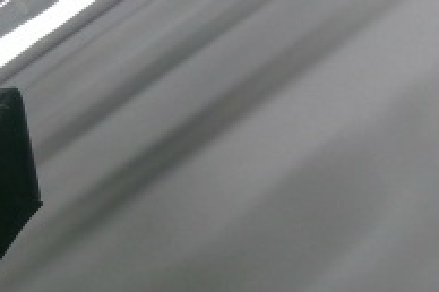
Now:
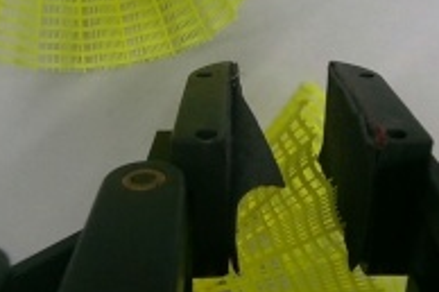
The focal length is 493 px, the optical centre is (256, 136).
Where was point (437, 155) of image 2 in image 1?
out of view
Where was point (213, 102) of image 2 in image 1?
on the gripper
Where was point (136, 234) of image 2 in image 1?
on the gripper
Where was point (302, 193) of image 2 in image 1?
out of view
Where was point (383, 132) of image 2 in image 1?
on the gripper
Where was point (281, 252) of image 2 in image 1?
out of view
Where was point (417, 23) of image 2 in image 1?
out of view
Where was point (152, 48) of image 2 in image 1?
out of view
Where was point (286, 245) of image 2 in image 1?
out of view
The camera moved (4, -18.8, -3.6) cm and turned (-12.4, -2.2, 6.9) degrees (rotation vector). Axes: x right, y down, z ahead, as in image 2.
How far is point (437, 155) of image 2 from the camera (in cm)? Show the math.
Same point in image 1: out of view, so can't triangulate
Depth by eye ~ 14.6 cm
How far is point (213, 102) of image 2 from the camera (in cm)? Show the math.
Same point in image 1: it moves with the camera, so can't triangulate
Depth by eye ~ 9.5 cm
